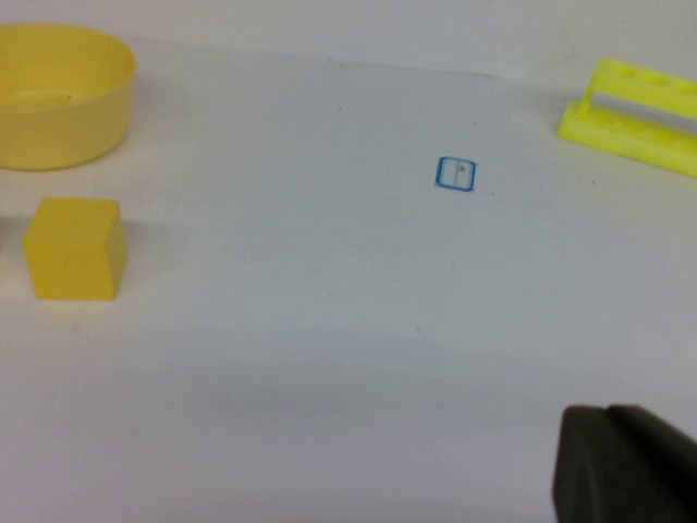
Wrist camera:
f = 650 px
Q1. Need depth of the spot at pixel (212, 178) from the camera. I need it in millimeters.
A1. 419 millimeters.

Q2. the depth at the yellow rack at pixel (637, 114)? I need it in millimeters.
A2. 516 millimeters.

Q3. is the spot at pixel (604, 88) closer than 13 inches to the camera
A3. Nope.

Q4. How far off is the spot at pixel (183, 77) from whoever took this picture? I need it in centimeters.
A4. 51.4 centimeters.

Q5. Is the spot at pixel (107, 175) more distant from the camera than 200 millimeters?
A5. Yep.

